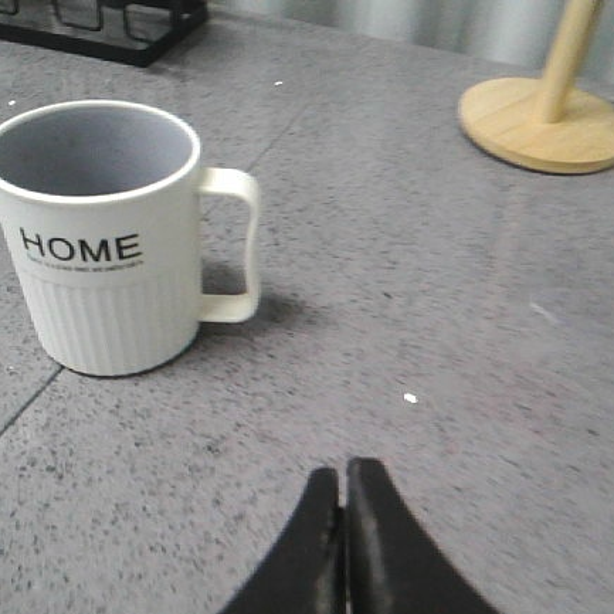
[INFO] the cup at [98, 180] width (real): 103 mm
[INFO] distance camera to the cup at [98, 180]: 316 mm
